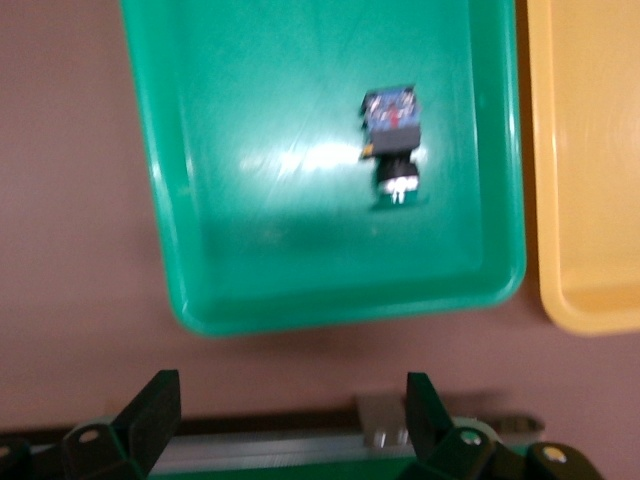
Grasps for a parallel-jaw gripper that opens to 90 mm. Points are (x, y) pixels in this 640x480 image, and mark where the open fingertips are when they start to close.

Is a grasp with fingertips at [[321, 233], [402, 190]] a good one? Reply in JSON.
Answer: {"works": false, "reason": "finger_hits_object"}

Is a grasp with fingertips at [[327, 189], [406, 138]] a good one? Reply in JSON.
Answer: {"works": false, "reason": "finger_hits_object"}

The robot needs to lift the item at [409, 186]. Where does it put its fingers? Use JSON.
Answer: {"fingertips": [[347, 147], [428, 146]]}

